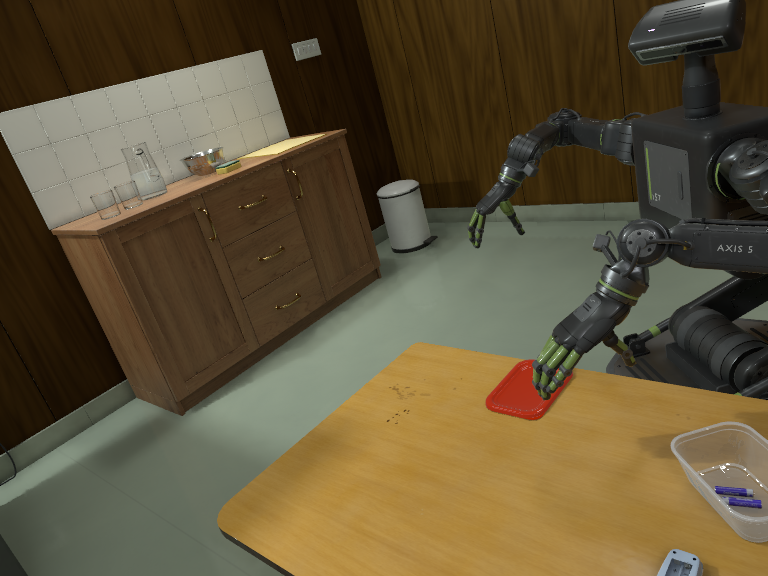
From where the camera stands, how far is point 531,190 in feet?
10.783

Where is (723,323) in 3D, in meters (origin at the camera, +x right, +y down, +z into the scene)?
(0.765, 0.080, 1.325)

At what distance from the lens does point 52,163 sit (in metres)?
2.287

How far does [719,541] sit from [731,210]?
2.003 feet

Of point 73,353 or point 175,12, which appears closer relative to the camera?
point 73,353

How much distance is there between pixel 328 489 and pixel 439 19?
2847 millimetres

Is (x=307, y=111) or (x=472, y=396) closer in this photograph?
(x=472, y=396)

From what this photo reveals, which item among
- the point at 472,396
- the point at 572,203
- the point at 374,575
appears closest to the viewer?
the point at 374,575

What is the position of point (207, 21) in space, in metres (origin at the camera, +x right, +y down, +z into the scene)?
(-0.824, -1.244, 2.745)

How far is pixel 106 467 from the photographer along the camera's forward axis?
2.135m

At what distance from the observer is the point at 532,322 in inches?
90.56

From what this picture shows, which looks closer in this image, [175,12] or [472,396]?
[472,396]

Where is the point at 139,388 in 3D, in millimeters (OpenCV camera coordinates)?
(-1044, 429, 2511)

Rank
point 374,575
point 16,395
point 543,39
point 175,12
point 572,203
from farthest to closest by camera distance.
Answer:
point 572,203 → point 543,39 → point 175,12 → point 16,395 → point 374,575

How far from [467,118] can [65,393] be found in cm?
244.0

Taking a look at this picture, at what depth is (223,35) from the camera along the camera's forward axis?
281.2 centimetres

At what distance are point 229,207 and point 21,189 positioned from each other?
76.1 cm

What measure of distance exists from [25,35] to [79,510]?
1729mm

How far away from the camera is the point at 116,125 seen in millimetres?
2459

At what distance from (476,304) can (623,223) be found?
3.259 ft

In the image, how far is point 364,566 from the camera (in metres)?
0.821

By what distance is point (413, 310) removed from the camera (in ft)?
8.799

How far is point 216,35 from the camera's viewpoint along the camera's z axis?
278.4cm
